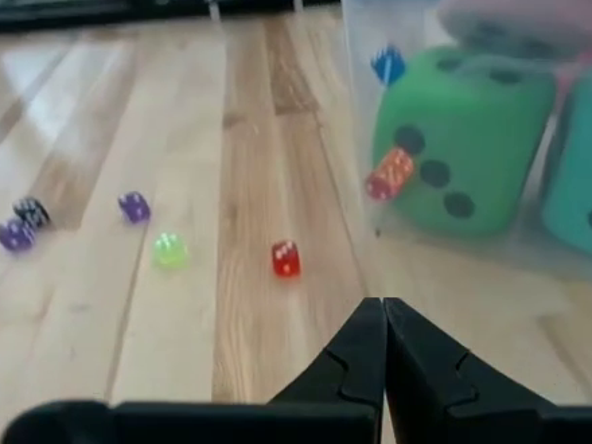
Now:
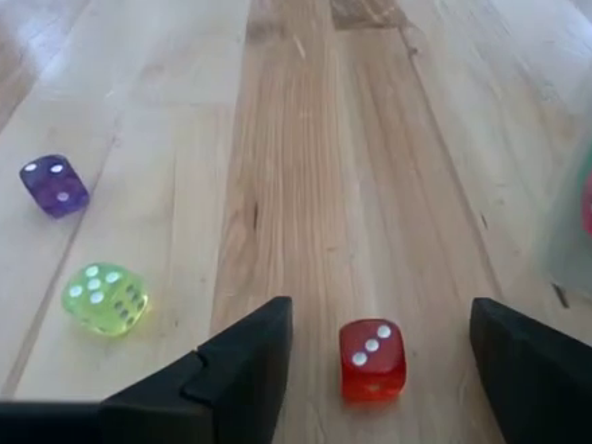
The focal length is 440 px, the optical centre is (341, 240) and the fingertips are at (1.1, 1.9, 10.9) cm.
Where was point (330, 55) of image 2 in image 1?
[272, 132]
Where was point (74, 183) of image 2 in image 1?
[143, 204]
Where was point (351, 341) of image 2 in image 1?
[276, 249]
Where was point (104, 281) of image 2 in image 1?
[169, 238]
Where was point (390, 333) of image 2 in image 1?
[291, 244]
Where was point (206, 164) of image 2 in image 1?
[207, 193]
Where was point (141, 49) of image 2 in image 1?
[162, 138]
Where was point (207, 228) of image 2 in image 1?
[211, 221]
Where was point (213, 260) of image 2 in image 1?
[215, 234]
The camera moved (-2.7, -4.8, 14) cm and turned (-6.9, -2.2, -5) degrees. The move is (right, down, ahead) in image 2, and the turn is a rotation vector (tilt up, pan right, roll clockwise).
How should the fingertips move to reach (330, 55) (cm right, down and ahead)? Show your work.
In image 1: (272, 132)
Lens distortion: small
Corrected for the turn = (272, 132) rotated by (6.9, 2.2, 5) degrees = (299, 69)
Disparity in x = 299 - 330 = -31 px
Pixels from centre = 299 - 341 = -42 px
Depth = (focal length × move right - pixels from centre × move ahead) / disparity = (440 × (-2.7) - (-42) × 14) / (-31) = (-1188 - (-588)) / (-31) = -600 / (-31) = 19.4 cm
Right of the camera = (x - centre x) × depth / focal length = (330 - 341) × 19.4 / 440 = -0.5 cm
Down from the camera = (y - centre y) × depth / focal length = (55 - 240) × 19.4 / 440 = -8.2 cm
From the fingertips = (right, down, depth) - fingertips = (-0.5, -8.2, 19.4) - (1.1, 1.9, 10.9) = (-1.6, -10.1, 8.5) cm
Between the fingers? no
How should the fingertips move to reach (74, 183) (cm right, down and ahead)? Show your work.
In image 1: (143, 204)
Lens distortion: small
Corrected for the turn = (143, 204) rotated by (6.9, 2.2, 5) degrees = (166, 134)
Disparity in x = 166 - 74 = 92 px
Pixels from centre = 166 - 341 = -175 px
Depth = (focal length × move right - pixels from centre × move ahead) / disparity = (440 × (-2.7) - (-175) × 14) / 92 = (-1188 - (-2450)) / 92 = 1262 / 92 = 13.7 cm
Right of the camera = (x - centre x) × depth / focal length = (74 - 341) × 13.7 / 440 = -8.3 cm
Down from the camera = (y - centre y) × depth / focal length = (183 - 240) × 13.7 / 440 = -1.8 cm
From the fingertips = (right, down, depth) - fingertips = (-8.3, -1.8, 13.7) - (1.1, 1.9, 10.9) = (-9.4, -3.7, 2.8) cm
Between the fingers? no
